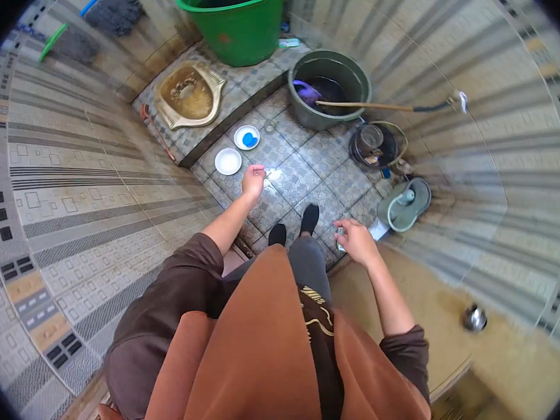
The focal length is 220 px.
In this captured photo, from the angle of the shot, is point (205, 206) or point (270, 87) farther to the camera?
point (270, 87)

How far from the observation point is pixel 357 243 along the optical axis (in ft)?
1.42

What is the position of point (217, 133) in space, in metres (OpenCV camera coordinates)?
(-0.402, -0.492, 1.284)

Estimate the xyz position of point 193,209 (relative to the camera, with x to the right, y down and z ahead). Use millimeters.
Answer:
(-390, -4, 923)

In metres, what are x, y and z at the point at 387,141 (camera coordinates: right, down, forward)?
(0.663, -0.429, 1.173)

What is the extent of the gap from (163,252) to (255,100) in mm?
1109

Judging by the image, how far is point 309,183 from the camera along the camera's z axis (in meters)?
1.34

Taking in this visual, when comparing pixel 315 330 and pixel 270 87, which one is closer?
pixel 315 330

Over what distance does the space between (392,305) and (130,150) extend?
100.1cm

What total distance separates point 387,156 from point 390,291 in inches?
43.90

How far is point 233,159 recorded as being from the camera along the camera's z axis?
1.27m

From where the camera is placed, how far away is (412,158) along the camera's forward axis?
109.5 centimetres

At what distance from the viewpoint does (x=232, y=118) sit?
1271 mm

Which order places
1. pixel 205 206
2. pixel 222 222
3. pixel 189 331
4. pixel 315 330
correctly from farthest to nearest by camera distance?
pixel 205 206
pixel 222 222
pixel 315 330
pixel 189 331

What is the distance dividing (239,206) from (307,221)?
0.84 m

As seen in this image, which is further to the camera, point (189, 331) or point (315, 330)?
point (315, 330)

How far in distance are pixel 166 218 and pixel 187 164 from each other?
0.64 m

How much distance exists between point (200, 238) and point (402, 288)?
762 mm

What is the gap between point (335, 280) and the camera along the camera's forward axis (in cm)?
123.5

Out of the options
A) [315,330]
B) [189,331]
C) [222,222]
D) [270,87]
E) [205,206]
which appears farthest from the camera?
[270,87]

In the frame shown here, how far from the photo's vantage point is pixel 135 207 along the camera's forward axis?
519 mm

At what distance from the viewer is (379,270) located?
39.0cm

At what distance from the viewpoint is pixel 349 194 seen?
1360mm
